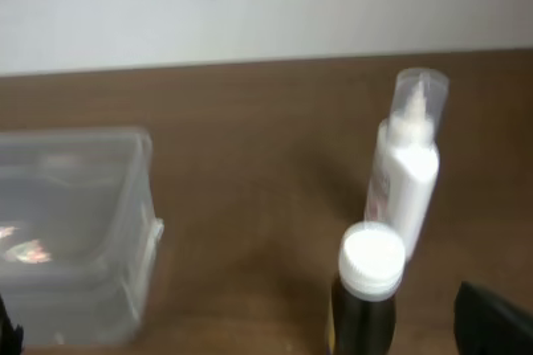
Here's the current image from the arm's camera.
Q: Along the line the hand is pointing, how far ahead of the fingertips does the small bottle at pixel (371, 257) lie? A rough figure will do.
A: Estimated 9 centimeters.
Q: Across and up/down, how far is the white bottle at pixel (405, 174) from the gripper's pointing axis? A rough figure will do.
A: Move the gripper 12 centimeters right and 5 centimeters down.
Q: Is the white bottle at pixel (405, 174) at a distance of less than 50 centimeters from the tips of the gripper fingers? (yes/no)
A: Yes
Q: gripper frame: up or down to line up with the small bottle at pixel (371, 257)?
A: In gripper coordinates, the vertical direction toward the small bottle at pixel (371, 257) is down.
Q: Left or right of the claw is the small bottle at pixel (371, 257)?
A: The small bottle at pixel (371, 257)? right.
